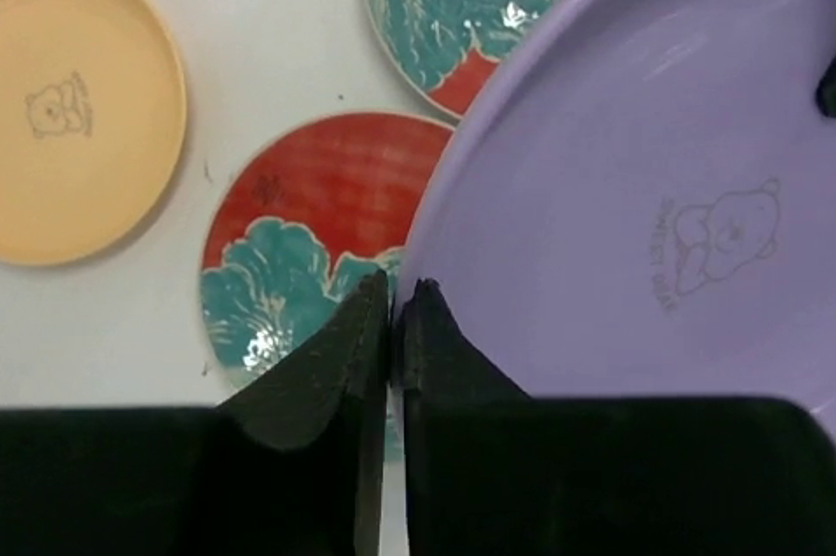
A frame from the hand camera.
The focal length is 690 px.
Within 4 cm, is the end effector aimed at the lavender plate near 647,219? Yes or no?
no
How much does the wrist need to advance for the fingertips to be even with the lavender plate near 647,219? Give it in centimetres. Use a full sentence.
The gripper's remaining advance to be level with the lavender plate near 647,219 is 2.7 cm.
